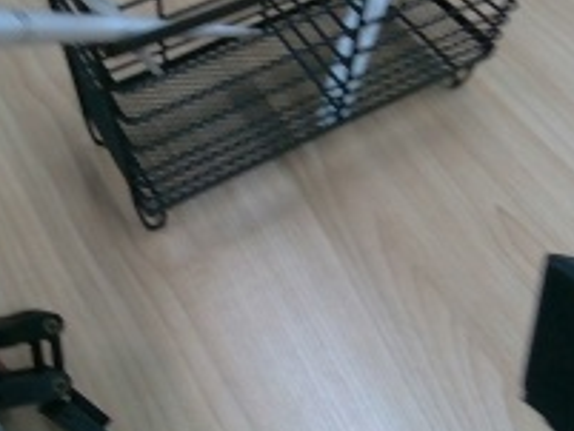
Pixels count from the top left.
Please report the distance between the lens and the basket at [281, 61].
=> Approximately 364 millimetres.
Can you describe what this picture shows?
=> A slightly blurry view of a black wire basket with small looped feet on a light wood-grain surface, with a white pointed object at the upper left and dark parts at the lower edges.
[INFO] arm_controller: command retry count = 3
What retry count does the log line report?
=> The log line reports a retry count of 3.
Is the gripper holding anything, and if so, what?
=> No, the gripper does not appear to be holding anything.
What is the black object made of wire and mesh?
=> A wire basket or rack
